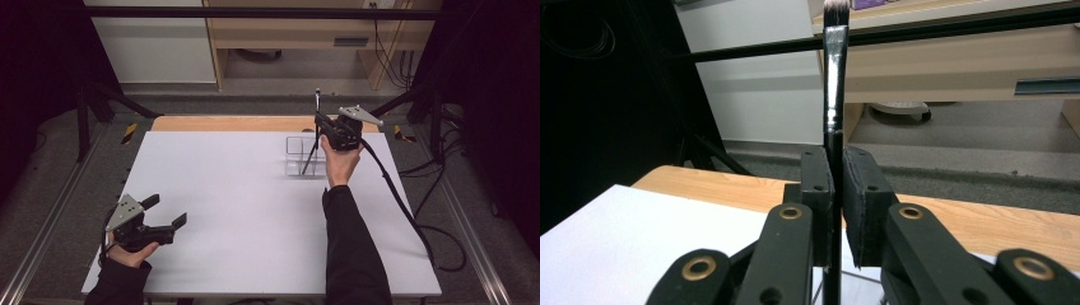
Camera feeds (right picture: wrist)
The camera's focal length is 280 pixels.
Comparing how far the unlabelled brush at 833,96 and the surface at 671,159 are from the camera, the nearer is the unlabelled brush at 833,96.
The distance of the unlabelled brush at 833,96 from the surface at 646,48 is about 1.400 metres.
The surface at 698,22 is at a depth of 1.397 metres.
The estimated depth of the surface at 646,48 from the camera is 1.205 metres.
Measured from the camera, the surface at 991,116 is 1.678 metres away.
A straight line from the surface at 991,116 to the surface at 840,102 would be 1.946 metres long.
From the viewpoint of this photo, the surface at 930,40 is 1.118 metres away.
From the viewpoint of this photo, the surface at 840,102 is 0.091 metres away.
